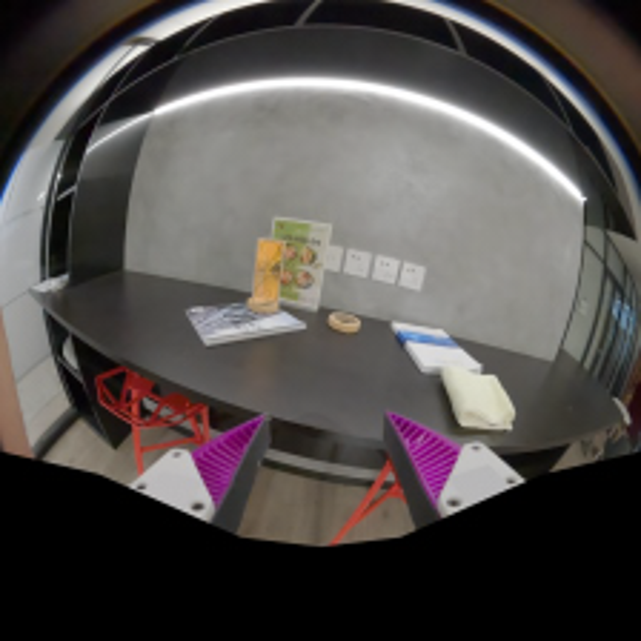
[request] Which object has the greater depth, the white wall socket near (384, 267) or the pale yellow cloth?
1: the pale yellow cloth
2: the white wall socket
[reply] 2
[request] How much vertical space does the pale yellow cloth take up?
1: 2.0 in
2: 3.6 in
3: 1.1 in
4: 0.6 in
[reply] 1
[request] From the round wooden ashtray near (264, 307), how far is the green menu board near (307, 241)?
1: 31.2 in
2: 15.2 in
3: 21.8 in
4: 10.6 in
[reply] 4
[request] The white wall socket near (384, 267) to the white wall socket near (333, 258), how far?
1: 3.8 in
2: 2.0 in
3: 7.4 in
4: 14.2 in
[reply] 3
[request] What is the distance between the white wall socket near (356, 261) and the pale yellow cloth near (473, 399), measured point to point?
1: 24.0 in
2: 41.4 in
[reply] 1
